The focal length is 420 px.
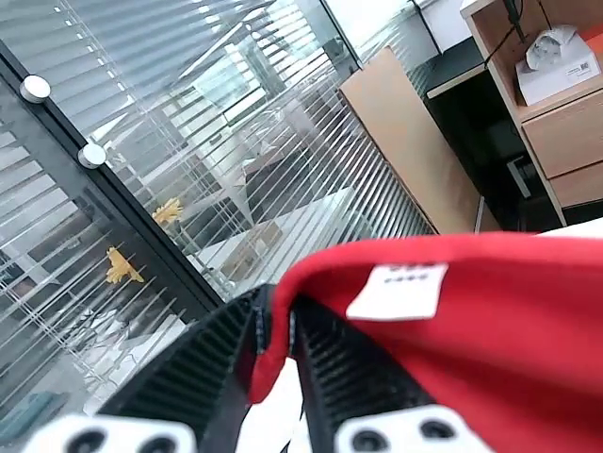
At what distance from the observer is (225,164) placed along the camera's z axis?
985 millimetres

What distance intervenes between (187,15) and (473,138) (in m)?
1.50

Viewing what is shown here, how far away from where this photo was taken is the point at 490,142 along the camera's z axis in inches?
79.59

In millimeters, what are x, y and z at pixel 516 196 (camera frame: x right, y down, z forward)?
(1059, -141, 2100)

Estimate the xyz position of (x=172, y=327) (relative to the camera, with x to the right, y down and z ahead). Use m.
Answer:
(-0.225, 0.177, 0.747)

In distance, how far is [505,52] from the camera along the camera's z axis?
1.59m

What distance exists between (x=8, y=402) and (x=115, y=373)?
0.471 ft

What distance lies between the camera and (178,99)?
3.046 feet

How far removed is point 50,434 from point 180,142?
0.88m

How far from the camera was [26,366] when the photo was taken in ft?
1.93

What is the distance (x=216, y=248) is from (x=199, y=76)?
41.4cm

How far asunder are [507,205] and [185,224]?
176.0 cm

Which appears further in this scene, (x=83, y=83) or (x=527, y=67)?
(x=527, y=67)

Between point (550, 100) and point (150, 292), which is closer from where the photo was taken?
point (150, 292)

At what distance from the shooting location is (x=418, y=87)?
6.102 ft

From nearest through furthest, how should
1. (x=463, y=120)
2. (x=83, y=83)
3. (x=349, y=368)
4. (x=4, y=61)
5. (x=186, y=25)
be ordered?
1. (x=349, y=368)
2. (x=4, y=61)
3. (x=83, y=83)
4. (x=186, y=25)
5. (x=463, y=120)

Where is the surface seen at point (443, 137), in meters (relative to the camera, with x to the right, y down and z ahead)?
(0.606, -0.375, 1.818)

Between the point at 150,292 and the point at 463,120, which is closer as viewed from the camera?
the point at 150,292

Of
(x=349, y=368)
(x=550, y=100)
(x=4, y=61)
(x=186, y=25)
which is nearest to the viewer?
(x=349, y=368)

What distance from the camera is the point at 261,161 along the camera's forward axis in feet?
3.56

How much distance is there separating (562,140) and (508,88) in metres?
0.24

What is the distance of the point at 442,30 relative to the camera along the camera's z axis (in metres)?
2.23

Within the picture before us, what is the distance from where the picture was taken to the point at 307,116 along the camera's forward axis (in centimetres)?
130.5
